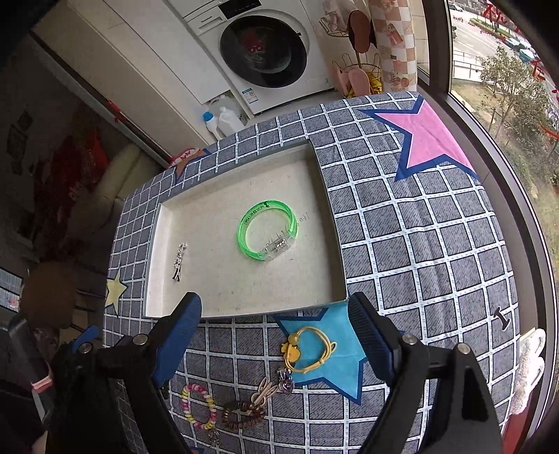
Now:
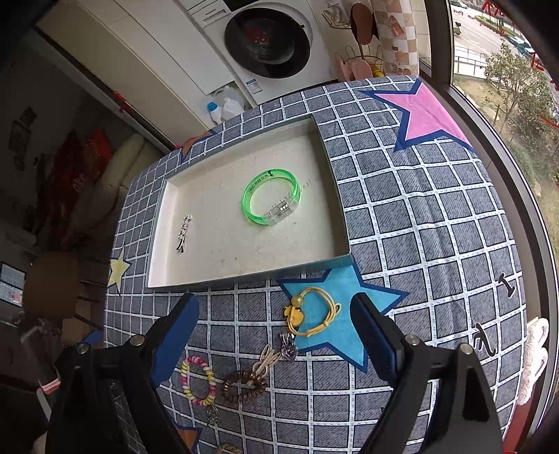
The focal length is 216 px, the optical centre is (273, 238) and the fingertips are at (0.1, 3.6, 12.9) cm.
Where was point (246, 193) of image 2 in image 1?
[241, 226]
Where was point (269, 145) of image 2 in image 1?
[265, 170]
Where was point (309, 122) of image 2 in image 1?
[306, 148]
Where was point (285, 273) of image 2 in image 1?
[282, 313]
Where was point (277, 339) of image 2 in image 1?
[274, 373]
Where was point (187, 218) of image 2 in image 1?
[182, 246]
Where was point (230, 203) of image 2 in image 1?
[225, 233]
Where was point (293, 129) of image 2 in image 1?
[290, 155]
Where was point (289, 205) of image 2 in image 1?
[286, 242]
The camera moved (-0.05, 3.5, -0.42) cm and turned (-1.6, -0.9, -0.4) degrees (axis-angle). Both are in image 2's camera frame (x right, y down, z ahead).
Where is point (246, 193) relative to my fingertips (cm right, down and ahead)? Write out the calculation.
Match in image 1: (241, 226)
Lens distortion: small
With the camera's turn undone = (241, 226) rotated by (1.6, 0.9, 0.4) degrees = (245, 220)
Disparity in y = 220 − 193 = 27 px
Pixels from centre = 220 − 238 = -18 px
Depth = (focal length × move down − pixels from centre × move ahead) / disparity = (216 × 3.5 − (-18) × (-0.42)) / 27 = (756 − 7.56) / 27 = 748.44 / 27 = 27.7 cm
Right of the camera = (x − centre x) × depth / focal length = (246 − 273) × 27.7 / 216 = -3.5 cm
Down from the camera = (y − centre y) × depth / focal length = (193 − 238) × 27.7 / 216 = -5.8 cm
Offset = (right, down, depth) − fingertips = (-3.5, -5.8, 27.7) − (0.1, 3.6, 12.9) = (-3.6, -9.4, 14.8) cm
Between the fingers? no
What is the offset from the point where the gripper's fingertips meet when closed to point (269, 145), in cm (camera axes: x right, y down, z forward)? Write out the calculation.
Match in image 1: (265, 170)
Lens distortion: too large to triangulate
Estimated depth ≈ 31.3 cm
Right of the camera ≈ -0.6 cm
Down from the camera ≈ -14.5 cm
Offset = (right, down, depth) − fingertips = (-0.6, -14.5, 31.3) − (0.1, 3.6, 12.9) = (-0.7, -18.1, 18.4) cm
Between the fingers? no
